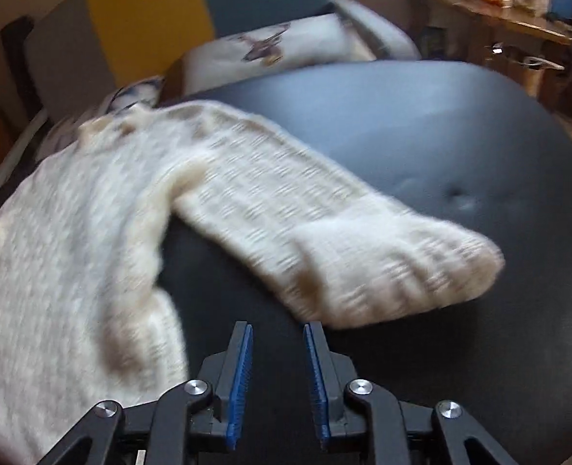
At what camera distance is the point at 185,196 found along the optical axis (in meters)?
0.286

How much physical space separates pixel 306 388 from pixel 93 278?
0.216m

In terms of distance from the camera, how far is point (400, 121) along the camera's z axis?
0.312 meters

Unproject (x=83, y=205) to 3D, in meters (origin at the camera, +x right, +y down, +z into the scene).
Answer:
(-0.255, -0.038, 0.314)

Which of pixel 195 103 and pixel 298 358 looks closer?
pixel 298 358

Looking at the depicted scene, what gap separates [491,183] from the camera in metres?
0.243

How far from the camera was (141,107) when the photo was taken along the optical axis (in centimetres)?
39.7

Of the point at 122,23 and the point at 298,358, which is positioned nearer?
the point at 298,358

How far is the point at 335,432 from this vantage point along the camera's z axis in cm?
6.3

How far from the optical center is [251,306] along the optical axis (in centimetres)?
21.7

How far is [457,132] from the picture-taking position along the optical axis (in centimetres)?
29.0

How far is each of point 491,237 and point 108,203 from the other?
0.394 meters

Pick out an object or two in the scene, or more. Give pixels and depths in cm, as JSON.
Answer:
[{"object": "black table", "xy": [502, 153], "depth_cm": 26.3}]

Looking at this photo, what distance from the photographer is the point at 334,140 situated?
0.307 meters

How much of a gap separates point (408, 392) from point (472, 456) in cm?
12.9

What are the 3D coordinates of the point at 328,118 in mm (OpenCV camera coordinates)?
(50, -135, 333)

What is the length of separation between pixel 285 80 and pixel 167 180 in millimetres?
248

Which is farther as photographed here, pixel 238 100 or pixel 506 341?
pixel 238 100
